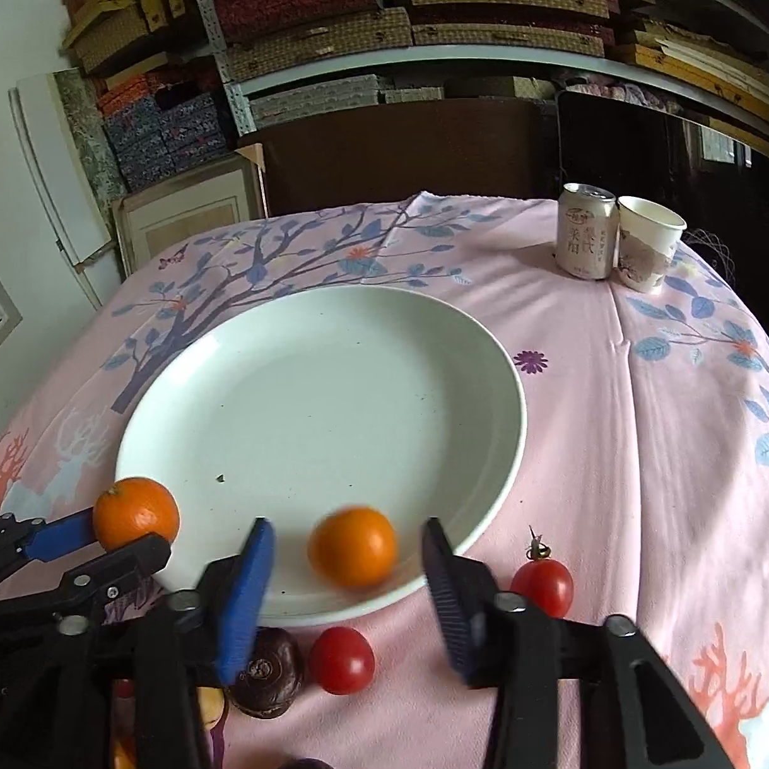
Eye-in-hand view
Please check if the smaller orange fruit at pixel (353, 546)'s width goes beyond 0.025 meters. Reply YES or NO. YES
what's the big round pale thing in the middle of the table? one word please plate
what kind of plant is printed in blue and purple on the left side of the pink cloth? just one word tree
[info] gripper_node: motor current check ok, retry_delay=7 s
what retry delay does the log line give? 7 s
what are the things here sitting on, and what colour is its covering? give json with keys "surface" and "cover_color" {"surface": "table", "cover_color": "pink"}
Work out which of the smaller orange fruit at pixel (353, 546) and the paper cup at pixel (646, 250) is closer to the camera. the smaller orange fruit
